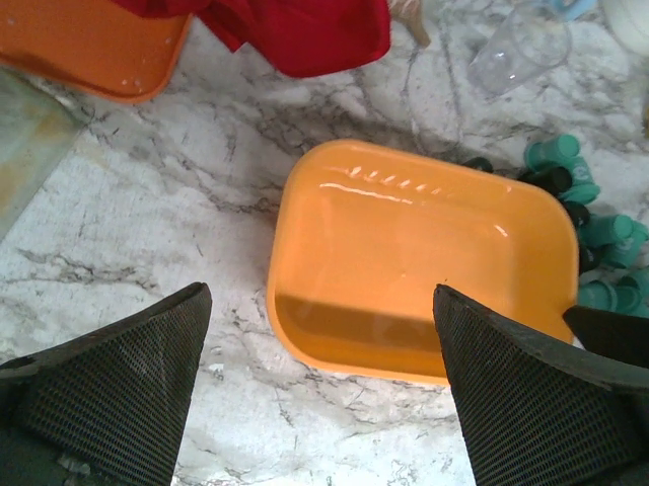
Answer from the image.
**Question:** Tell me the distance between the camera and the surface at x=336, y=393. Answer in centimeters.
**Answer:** 32.5 cm

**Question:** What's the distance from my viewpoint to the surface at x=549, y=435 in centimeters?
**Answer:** 7.4 cm

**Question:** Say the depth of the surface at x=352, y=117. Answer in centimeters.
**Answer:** 36.2 cm

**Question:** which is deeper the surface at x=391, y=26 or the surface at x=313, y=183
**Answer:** the surface at x=391, y=26

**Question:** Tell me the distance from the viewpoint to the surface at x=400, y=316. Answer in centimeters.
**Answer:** 34.3 cm

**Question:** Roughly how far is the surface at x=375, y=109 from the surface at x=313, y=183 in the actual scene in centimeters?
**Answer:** 9.9 cm

